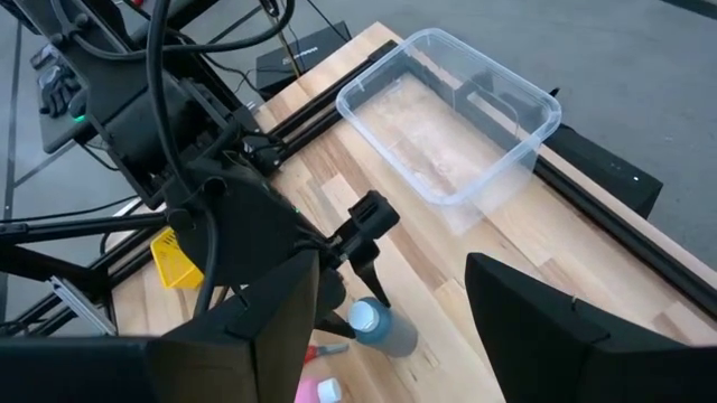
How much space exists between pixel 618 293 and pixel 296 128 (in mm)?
590

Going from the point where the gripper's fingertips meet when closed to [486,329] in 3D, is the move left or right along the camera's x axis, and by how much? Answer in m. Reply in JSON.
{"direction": "right", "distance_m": 0.022}

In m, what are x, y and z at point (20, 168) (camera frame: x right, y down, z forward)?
(-2.562, -0.269, 2.727)

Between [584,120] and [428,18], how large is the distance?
1.07 m

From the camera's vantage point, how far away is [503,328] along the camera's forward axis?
3.29 inches

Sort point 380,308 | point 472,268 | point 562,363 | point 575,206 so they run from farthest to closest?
point 575,206 > point 380,308 > point 472,268 > point 562,363

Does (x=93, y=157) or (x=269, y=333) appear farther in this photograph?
(x=93, y=157)

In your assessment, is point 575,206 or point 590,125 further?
point 590,125

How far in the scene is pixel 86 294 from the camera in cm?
66.6

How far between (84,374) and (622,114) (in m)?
1.81

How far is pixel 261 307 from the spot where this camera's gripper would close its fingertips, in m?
0.05

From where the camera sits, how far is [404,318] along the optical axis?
0.50 meters

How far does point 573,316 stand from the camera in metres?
0.07

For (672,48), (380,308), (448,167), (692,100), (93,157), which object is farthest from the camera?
(93,157)

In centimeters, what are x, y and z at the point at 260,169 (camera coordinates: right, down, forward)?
(-18.9, -6.5, 69.2)

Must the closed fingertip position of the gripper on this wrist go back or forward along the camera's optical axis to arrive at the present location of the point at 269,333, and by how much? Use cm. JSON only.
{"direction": "back", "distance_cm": 4.3}

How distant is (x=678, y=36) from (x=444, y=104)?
1.58 meters

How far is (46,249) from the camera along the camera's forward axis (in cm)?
65.2

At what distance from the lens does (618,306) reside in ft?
1.41

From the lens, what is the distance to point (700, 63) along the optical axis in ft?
4.74

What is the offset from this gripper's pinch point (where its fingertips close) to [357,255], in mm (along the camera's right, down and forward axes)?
(-12, 26, 204)

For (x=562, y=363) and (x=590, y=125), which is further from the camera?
(x=590, y=125)

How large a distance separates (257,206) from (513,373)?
0.17 m

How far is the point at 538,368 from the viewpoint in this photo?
7.1 cm

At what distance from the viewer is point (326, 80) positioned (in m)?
0.77

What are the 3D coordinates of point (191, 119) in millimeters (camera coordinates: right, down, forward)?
(-119, -60, 256)

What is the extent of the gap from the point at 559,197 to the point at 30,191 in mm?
3309
